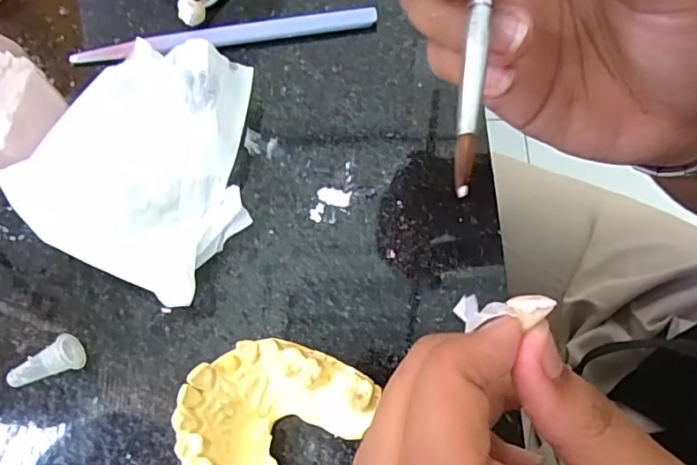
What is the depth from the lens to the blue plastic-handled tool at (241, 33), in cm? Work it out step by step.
Opposite edges: (70, 57), (376, 16)
Real size parallel to the image plane ≈ 14.2 cm
Apparent size = √((376 − 70)² + (57 − 16)²) = 309 px
Focal length ≈ 520 px
Distance = focal length × real size ÷ apparent size = 520 × 14.2 ÷ 309 = 23.9 cm
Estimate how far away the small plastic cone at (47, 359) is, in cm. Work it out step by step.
Opposite edges: (6, 377), (86, 353)
Real size parallel to the image plane ≈ 3.0 cm
Apparent size = √((86 − 6)² + (377 − 353)²) = 84 px
Distance = focal length × real size ÷ apparent size = 520 × 3.0 ÷ 84 = 18.6 cm
